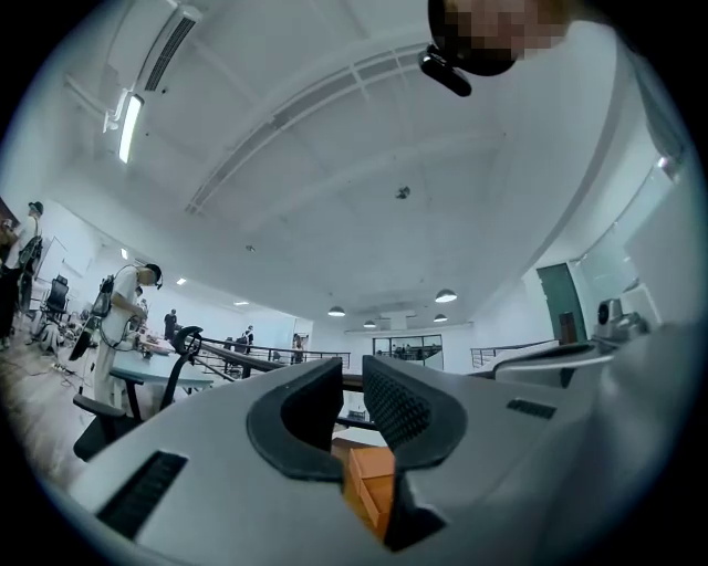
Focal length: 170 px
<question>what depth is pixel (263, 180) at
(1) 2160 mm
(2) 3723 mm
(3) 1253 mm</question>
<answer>(1)</answer>
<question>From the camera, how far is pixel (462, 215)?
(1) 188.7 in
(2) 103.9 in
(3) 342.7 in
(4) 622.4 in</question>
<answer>(2)</answer>
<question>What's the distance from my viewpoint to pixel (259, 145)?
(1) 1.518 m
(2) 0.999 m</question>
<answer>(1)</answer>
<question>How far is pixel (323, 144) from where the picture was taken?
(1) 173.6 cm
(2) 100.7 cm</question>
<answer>(1)</answer>
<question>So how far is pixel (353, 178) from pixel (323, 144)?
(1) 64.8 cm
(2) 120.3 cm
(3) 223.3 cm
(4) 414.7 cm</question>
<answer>(1)</answer>
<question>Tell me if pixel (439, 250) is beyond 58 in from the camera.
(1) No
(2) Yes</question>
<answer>(2)</answer>
